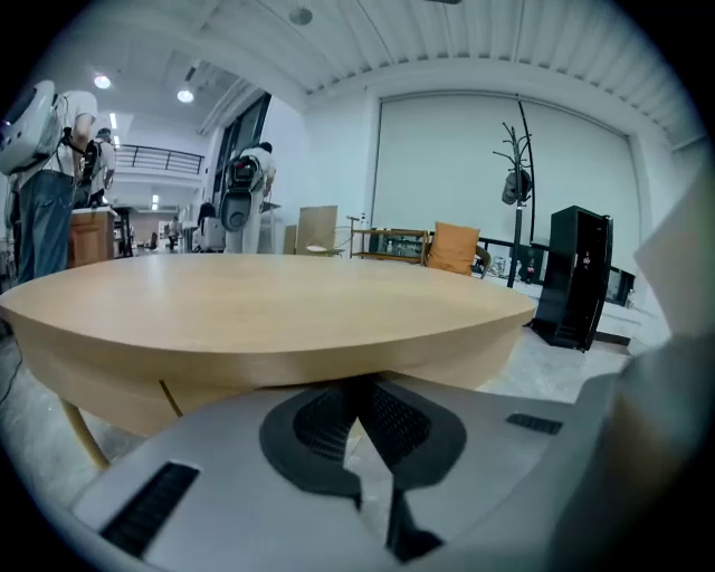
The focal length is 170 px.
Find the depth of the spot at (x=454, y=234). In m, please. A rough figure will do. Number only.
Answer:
1.28
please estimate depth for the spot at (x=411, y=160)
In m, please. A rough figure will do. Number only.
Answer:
1.55
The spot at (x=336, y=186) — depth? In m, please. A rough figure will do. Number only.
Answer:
1.81
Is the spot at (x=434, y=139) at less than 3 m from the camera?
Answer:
Yes
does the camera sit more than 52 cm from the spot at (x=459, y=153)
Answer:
Yes
